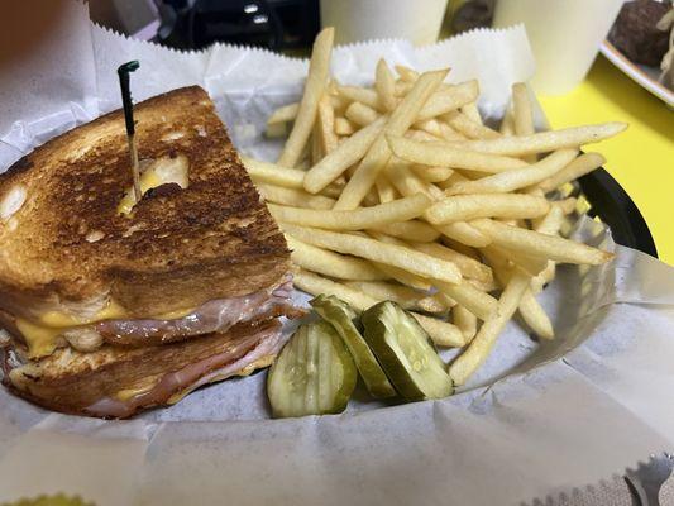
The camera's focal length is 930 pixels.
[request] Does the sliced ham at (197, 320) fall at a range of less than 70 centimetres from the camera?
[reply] Yes.
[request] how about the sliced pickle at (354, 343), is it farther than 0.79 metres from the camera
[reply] No.
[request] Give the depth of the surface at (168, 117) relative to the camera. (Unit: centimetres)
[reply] Depth: 42.3 centimetres.
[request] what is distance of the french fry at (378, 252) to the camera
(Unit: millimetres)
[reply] The depth is 378 millimetres.
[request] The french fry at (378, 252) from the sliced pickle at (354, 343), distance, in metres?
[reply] approx 0.040 metres
